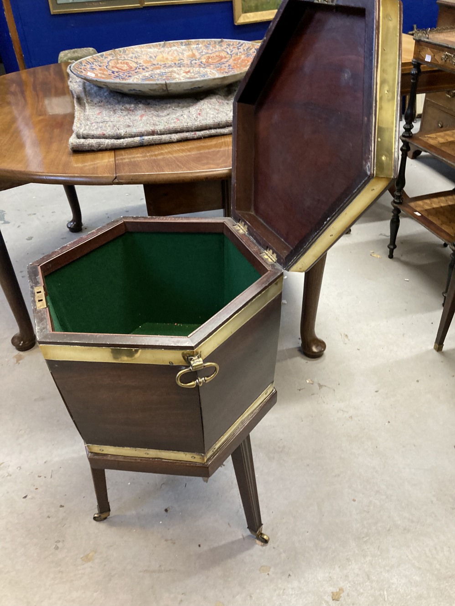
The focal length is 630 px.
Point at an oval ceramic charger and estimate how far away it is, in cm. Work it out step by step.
Position in the image: (168, 67)
Edges: (75, 74), (251, 59)
Size in pixels = sqrt((251 - 75)**2 + (74 - 59)**2) = 177 px
Physical size ~ 49.9 cm
Distance from the camera = focal length * physical size / size in pixels = 630 * 49.9 / 177 = 177.6 cm
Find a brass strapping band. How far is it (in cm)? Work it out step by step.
Position in the image: (163, 353)
Edges: (47, 359), (280, 292)
Size in pixels = sqrt((280 - 47)**2 + (359 - 292)**2) = 242 px
Physical size ~ 41.8 cm
Distance from the camera = focal length * physical size / size in pixels = 630 * 41.8 / 242 = 108.8 cm
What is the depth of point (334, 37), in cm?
113.5
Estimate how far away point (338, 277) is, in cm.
219.9
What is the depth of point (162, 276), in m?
1.43
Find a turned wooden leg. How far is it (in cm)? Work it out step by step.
Position in the image: (403, 157)
Edges: (390, 257), (416, 61)
Size in pixels = sqrt((416 - 390)**2 + (257 - 61)**2) = 198 px
Physical size ~ 67.3 cm
Distance from the camera = focal length * physical size / size in pixels = 630 * 67.3 / 198 = 214.1 cm
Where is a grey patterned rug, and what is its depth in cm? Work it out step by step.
Position in the image: (145, 117)
Edges: (74, 119), (231, 114)
Size in pixels = sqrt((231 - 74)**2 + (119 - 114)**2) = 157 px
Physical size ~ 38.8 cm
Distance from the camera = focal length * physical size / size in pixels = 630 * 38.8 / 157 = 155.7 cm
